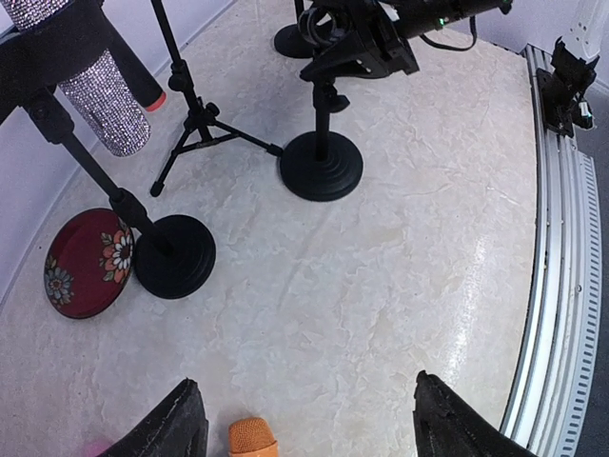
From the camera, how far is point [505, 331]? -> Close to 348 mm.
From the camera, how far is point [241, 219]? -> Close to 425 mm.
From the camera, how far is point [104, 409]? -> Close to 319 mm.
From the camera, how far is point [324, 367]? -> Close to 344 mm.
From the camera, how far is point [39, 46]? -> Close to 117 mm.
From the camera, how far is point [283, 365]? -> Close to 346 mm.
